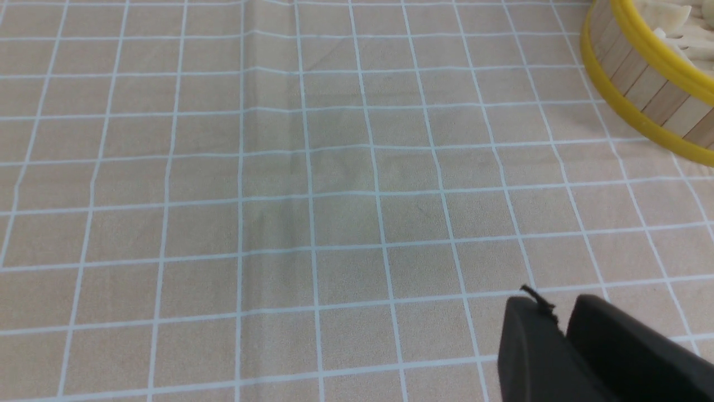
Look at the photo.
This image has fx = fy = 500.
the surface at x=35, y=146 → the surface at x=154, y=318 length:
15.6 centimetres
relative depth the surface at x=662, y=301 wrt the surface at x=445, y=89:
-7.6 centimetres
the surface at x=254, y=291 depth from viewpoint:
30.6 centimetres
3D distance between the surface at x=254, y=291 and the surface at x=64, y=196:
14.2 centimetres
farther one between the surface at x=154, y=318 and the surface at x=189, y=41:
the surface at x=189, y=41
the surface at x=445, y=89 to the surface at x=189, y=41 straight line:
20.8 centimetres
